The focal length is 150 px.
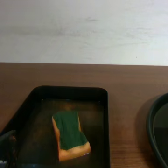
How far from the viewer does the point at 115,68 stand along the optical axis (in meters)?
0.592

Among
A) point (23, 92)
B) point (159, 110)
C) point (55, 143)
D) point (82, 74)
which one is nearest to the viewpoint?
point (55, 143)

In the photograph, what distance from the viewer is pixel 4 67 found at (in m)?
0.621

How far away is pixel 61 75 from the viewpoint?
0.550m

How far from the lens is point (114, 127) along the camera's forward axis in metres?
0.324

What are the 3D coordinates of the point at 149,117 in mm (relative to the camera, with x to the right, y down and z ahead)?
(143, 74, 319)

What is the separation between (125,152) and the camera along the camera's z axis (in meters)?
0.271

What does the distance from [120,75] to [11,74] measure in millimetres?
396

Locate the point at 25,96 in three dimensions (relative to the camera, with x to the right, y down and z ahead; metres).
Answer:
(-0.166, 0.035, 0.441)

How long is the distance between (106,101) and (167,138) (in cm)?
15.0

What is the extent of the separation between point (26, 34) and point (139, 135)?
0.544 m

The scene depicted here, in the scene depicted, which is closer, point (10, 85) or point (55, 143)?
point (55, 143)

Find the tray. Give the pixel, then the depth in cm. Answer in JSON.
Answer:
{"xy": [156, 130], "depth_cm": 30.5}

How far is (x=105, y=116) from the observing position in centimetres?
33.8

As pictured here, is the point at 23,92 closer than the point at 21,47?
Yes

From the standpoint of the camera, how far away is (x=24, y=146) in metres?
0.288

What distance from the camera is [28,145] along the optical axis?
290mm

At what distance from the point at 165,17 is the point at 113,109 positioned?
1.320 ft
